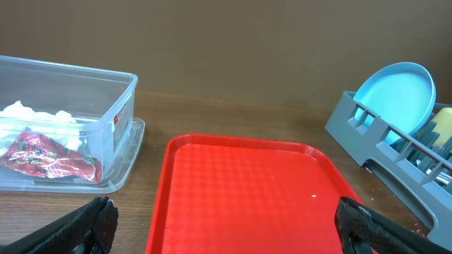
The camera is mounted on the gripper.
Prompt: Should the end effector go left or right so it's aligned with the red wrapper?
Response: left

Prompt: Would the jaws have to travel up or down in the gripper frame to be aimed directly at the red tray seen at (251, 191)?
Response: down

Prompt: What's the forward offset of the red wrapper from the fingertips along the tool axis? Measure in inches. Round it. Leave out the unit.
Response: 7

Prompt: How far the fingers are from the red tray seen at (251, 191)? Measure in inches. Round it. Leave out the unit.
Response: 10

